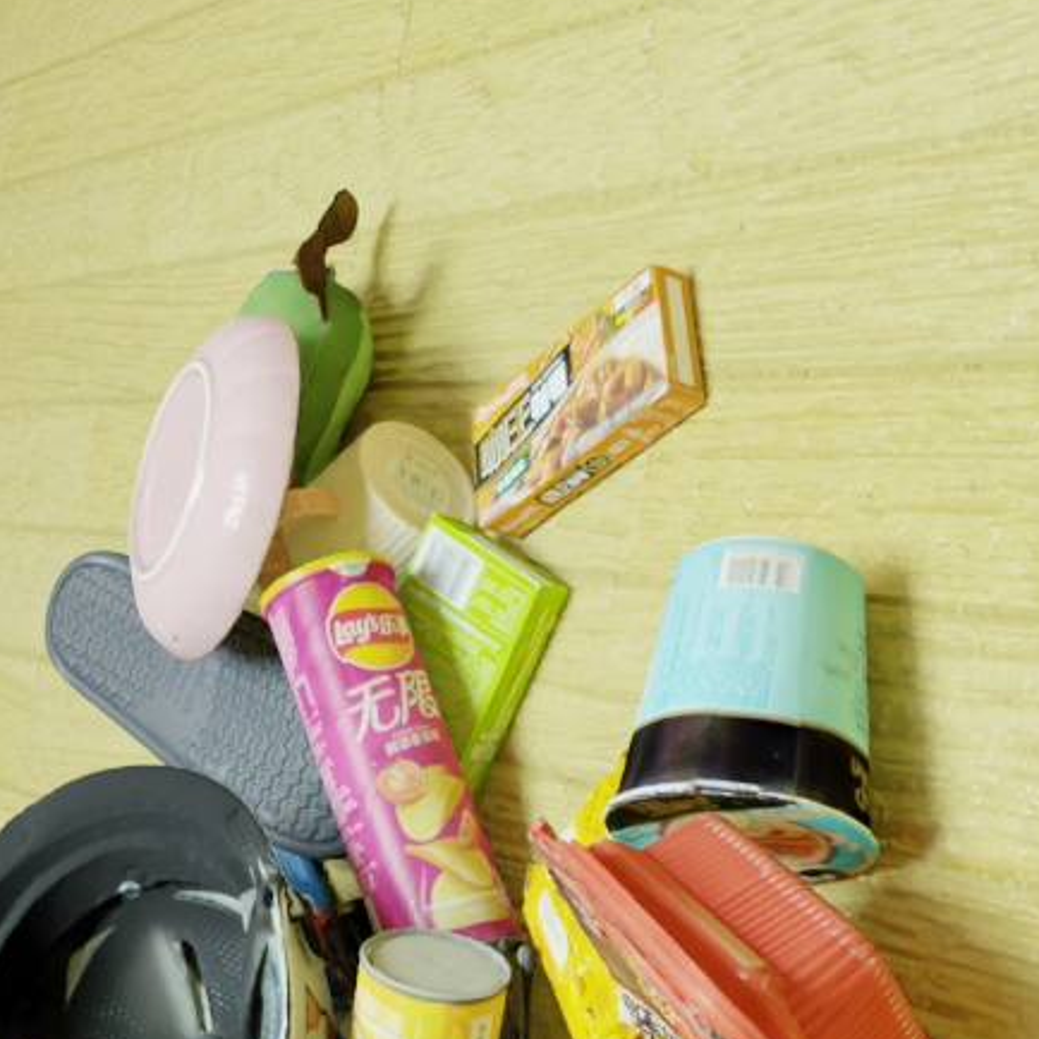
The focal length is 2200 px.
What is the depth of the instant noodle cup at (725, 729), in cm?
89.5
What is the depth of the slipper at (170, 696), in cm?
127.2
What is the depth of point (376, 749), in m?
1.05
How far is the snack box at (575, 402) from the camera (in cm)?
109.9
